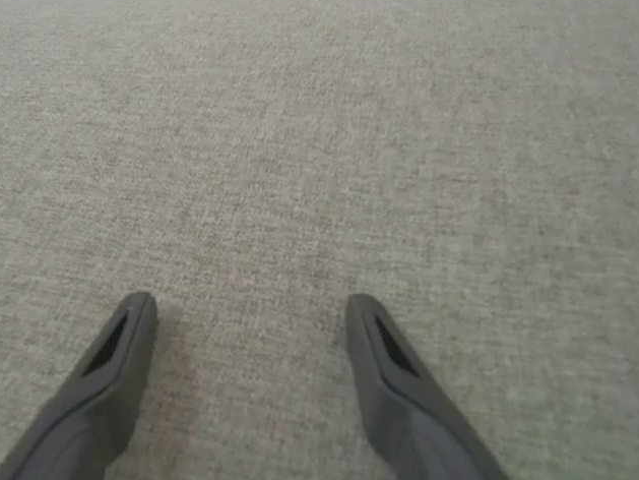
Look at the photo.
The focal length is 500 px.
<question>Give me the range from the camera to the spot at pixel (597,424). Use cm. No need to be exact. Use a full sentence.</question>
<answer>The z-distance from the camera to the spot at pixel (597,424) is 9 centimetres.</answer>
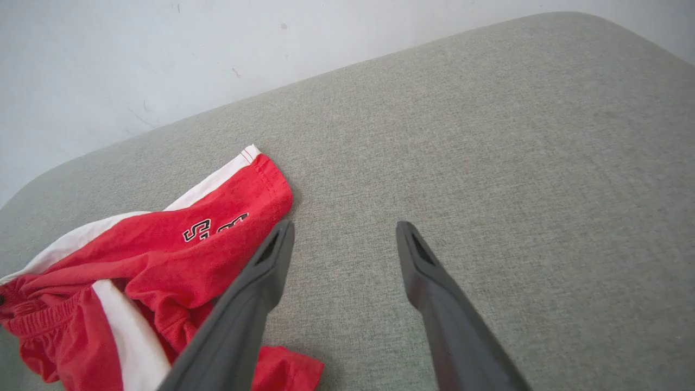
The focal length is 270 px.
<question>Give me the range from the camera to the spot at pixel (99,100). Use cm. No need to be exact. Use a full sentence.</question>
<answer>The z-distance from the camera to the spot at pixel (99,100) is 56 centimetres.</answer>
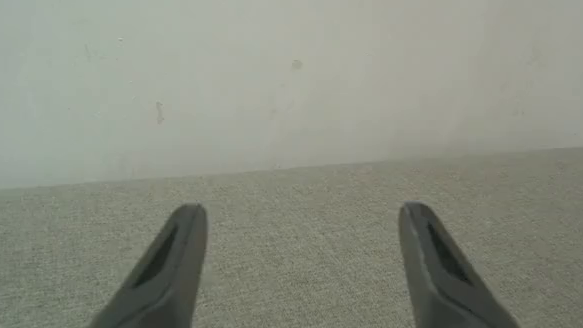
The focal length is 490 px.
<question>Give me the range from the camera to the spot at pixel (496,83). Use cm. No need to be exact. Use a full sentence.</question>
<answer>The z-distance from the camera to the spot at pixel (496,83) is 57 centimetres.</answer>
